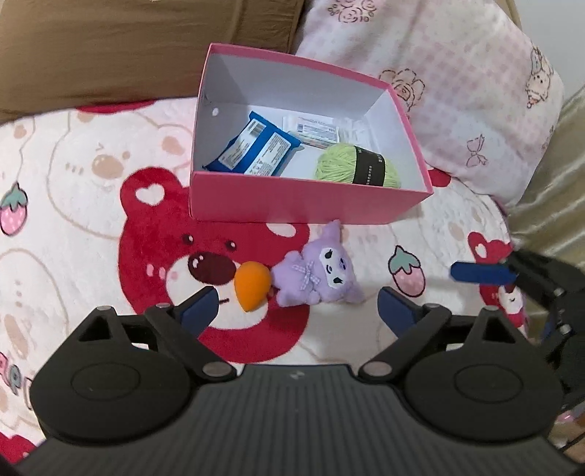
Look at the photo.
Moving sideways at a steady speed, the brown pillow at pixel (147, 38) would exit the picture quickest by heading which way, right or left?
Left
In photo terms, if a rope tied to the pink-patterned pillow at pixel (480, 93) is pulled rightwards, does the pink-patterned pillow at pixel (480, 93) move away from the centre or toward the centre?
Away from the centre
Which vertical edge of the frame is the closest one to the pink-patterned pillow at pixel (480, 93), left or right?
Right
